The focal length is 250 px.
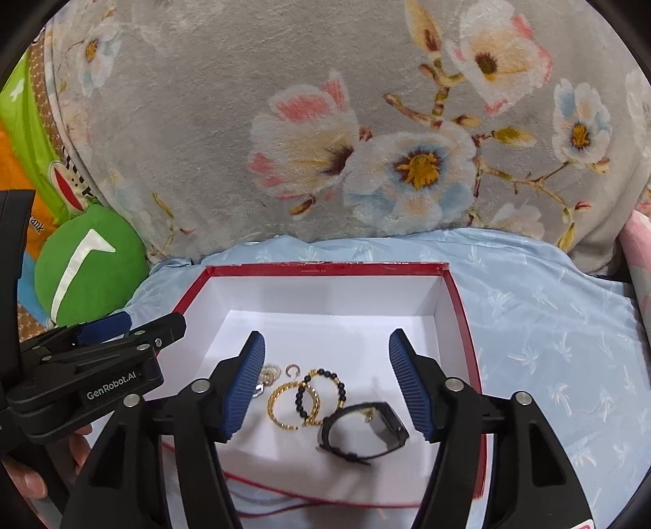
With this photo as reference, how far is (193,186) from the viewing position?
388mm

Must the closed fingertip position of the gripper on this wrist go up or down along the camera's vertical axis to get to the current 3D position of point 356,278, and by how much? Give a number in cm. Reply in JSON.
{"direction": "up", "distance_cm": 3.1}

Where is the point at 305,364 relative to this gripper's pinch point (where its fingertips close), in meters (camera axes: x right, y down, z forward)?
(-0.028, 0.076, 0.168)

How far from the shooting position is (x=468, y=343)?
7.50 inches

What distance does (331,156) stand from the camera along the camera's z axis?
0.34 metres

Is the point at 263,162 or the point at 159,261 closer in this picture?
the point at 263,162

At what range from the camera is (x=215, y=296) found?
357 mm

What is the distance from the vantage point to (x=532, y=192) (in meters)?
0.31

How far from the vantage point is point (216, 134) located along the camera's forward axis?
31.2cm

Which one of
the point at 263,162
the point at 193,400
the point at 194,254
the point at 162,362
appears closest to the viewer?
the point at 193,400

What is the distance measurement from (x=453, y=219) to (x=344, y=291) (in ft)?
0.80

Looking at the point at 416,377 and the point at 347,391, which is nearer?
the point at 416,377

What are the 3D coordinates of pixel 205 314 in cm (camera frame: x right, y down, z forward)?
(-17.6, 5.9, 33.2)

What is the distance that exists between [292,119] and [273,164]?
80 millimetres

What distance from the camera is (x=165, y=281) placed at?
46.6 centimetres

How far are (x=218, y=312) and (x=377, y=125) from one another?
35.7 centimetres

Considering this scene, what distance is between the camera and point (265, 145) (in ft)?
1.07

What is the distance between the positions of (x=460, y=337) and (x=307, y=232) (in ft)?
1.05

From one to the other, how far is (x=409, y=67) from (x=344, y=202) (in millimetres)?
239

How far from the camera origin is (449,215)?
15.35 inches

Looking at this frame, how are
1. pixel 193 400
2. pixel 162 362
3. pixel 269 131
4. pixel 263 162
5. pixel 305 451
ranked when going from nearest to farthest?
pixel 193 400 → pixel 305 451 → pixel 162 362 → pixel 269 131 → pixel 263 162

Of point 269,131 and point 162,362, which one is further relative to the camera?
point 269,131

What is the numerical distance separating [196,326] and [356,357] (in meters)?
0.22

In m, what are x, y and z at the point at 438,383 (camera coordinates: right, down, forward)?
(0.039, 0.038, 0.075)

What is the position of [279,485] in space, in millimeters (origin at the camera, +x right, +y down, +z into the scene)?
(-47, 209, 180)

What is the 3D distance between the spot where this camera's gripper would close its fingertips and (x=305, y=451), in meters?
0.17

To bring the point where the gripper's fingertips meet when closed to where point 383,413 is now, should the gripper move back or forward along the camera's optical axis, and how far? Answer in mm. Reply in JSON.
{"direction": "forward", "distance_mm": 70}
